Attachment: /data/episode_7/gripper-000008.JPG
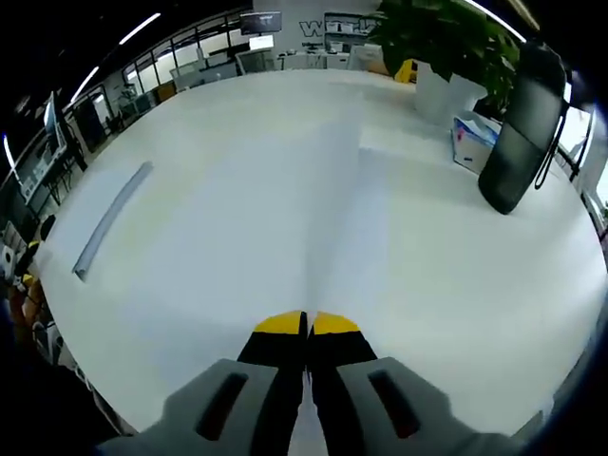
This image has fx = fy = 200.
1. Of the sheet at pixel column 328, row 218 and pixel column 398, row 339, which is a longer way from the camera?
sheet at pixel column 328, row 218
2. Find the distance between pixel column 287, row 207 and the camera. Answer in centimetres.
18.1
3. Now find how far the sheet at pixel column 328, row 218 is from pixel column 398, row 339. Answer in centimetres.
11.2
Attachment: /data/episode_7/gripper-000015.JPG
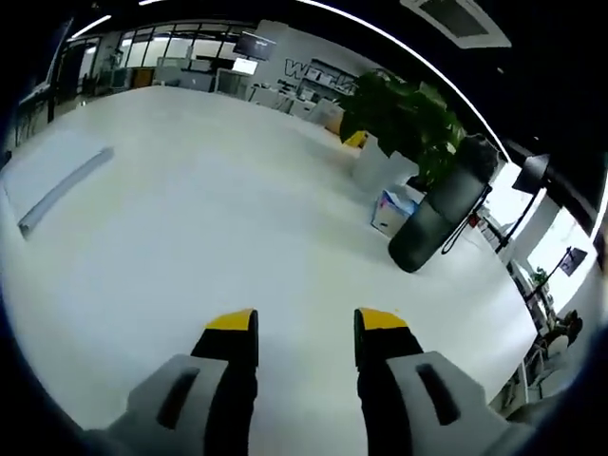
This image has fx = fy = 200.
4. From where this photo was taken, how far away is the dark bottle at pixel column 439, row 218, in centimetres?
23.4
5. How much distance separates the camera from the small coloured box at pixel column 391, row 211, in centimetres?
32.7
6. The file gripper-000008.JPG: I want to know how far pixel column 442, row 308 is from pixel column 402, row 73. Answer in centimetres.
85.9
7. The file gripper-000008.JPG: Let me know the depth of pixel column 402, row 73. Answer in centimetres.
56.1
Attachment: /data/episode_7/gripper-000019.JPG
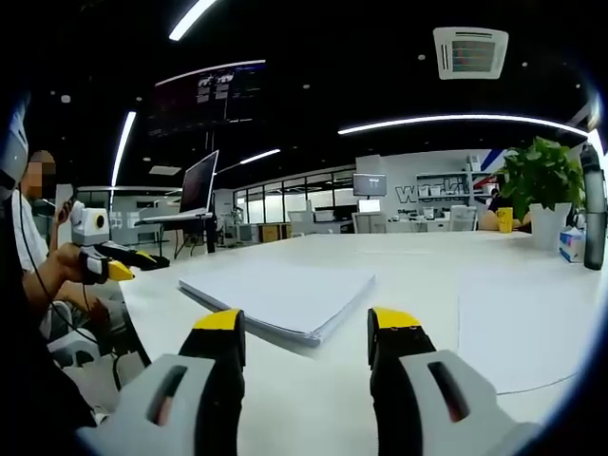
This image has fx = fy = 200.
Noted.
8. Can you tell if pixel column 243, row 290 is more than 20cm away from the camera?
yes
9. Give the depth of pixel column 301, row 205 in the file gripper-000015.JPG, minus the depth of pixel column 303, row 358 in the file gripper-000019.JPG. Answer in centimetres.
16.7
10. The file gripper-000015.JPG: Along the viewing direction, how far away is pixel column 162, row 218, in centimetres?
17.9
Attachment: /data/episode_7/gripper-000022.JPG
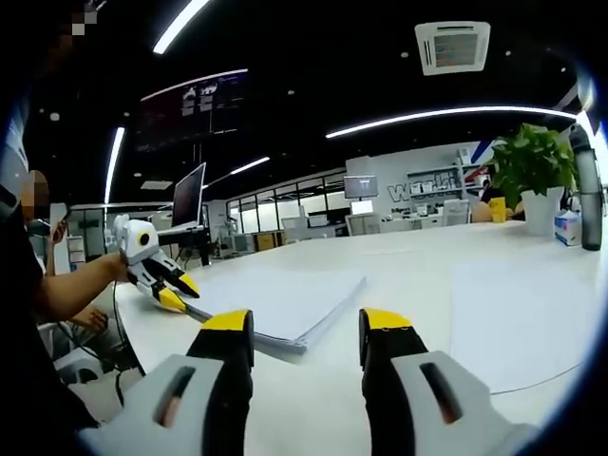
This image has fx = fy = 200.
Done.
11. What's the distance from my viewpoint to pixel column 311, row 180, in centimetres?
557.7
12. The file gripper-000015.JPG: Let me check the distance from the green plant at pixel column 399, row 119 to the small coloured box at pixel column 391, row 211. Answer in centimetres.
18.4
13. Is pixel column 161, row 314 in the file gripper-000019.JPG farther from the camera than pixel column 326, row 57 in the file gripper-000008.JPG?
no
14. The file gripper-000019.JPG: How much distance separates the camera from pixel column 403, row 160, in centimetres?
474.8
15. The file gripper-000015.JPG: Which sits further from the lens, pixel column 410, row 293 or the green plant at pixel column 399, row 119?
green plant at pixel column 399, row 119
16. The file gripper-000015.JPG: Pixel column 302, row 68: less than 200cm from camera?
no
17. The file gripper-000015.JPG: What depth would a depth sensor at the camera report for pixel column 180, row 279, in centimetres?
14.3
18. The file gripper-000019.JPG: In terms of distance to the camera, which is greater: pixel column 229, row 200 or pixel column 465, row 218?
pixel column 229, row 200
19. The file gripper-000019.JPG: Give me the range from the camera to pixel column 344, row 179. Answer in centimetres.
539.8
